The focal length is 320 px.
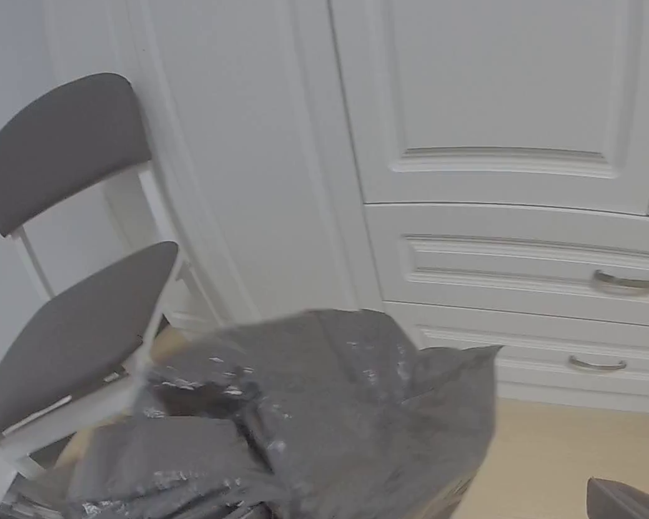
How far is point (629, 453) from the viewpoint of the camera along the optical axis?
35.2cm

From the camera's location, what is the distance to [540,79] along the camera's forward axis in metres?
0.29

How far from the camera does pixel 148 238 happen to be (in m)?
0.85

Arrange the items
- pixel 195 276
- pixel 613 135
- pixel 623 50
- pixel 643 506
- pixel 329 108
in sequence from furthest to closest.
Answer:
pixel 195 276 → pixel 329 108 → pixel 613 135 → pixel 623 50 → pixel 643 506

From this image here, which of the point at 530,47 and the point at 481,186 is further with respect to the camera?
the point at 481,186

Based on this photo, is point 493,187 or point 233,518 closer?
point 233,518

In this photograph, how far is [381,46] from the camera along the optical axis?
0.37 meters

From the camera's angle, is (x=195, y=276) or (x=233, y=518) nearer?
(x=233, y=518)

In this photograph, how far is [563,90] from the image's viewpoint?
283 millimetres

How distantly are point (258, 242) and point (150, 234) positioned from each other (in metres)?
0.36

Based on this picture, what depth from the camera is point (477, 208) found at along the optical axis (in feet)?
1.33

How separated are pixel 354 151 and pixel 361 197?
0.07m

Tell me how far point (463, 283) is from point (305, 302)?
1.106ft

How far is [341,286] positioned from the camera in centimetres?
61.0

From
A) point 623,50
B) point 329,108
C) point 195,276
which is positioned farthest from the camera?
point 195,276

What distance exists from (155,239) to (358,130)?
620 mm

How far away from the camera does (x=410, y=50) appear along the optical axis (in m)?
0.35

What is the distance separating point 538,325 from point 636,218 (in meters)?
0.23

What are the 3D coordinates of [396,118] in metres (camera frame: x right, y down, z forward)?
(0.084, -0.184, 0.405)

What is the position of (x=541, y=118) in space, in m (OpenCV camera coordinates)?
(0.234, -0.177, 0.311)

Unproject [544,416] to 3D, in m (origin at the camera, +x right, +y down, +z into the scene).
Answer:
(0.439, 0.315, 0.501)

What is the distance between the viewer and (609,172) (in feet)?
0.95

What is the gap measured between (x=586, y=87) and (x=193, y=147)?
0.61 meters
